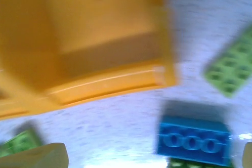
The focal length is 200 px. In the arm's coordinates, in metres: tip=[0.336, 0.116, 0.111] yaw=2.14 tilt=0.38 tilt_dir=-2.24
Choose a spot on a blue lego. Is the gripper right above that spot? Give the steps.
Blue lego: pixel (194, 141)
Spot straight below the gripper: (167, 103)
Error right in the picture ~ 0.025 m
Error up in the picture ~ -0.030 m
Picture right, in the arm's axes = (cos(yaw), sin(yaw)) = (cos(2.14), sin(2.14)) = (-0.539, 0.842)
Picture up, in the arm's axes = (-sin(yaw), cos(yaw)) = (-0.842, -0.539)
Move = error right * picture right + error up * picture up = 0.025 * (-0.539, 0.842) + (-0.030) * (-0.842, -0.539) = (0.012, 0.037) m
Target = tip + move = (0.336, 0.116) + (0.012, 0.037) = (0.348, 0.153) m
Length of the move = sqrt(0.012**2 + 0.037**2) = 0.039 m
Lined up (within 0.02 m)? 0.039 >= 0.02, so no
